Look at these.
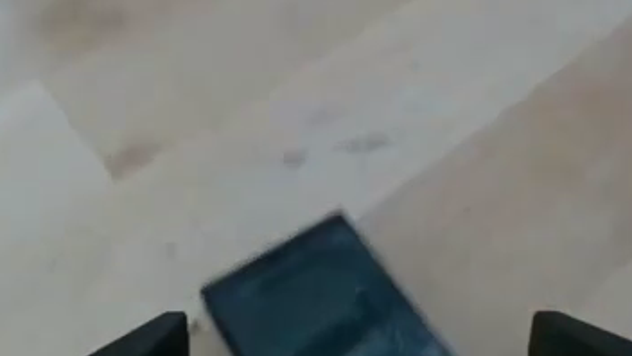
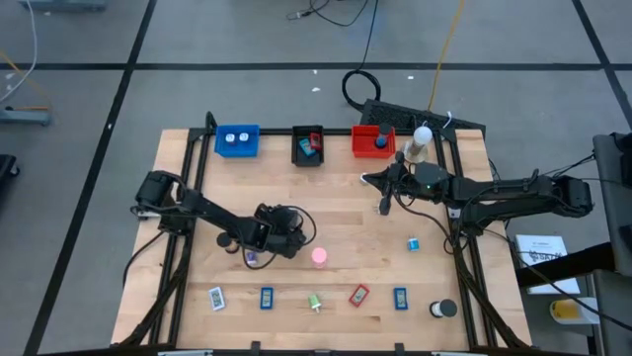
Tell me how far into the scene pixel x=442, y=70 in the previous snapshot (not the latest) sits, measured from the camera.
Around 0.162 meters.
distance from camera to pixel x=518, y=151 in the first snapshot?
Around 0.147 meters.
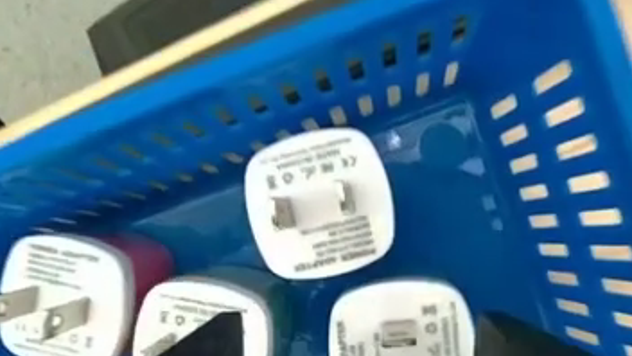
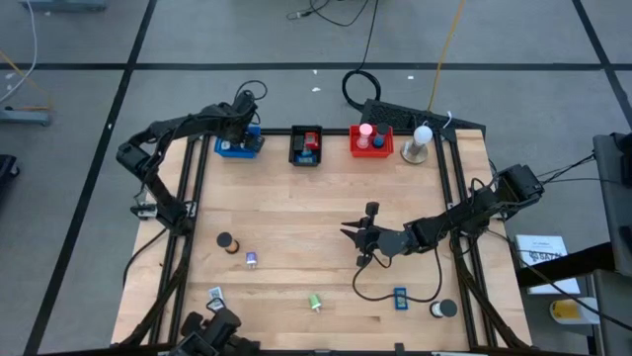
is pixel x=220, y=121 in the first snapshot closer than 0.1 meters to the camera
No.
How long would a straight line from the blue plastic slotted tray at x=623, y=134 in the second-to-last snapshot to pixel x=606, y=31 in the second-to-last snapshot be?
Around 0.016 meters.
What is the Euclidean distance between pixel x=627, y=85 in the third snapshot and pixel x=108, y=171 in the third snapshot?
Around 0.099 meters.
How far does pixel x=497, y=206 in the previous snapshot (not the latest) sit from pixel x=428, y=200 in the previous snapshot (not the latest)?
Around 0.017 meters.
